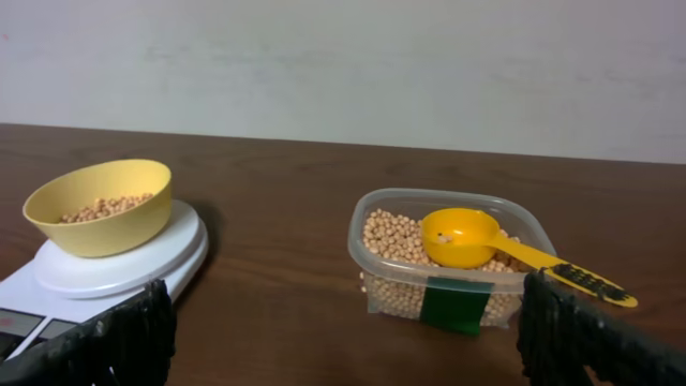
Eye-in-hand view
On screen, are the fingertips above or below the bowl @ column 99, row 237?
below
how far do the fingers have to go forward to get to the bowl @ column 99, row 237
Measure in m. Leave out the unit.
0.164
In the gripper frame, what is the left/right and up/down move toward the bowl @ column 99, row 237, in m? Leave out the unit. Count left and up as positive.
0.195, -0.078
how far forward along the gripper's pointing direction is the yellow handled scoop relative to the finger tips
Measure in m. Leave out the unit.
0.198
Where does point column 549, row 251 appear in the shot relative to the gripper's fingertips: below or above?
above
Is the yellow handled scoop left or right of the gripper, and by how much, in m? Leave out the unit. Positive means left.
-0.116
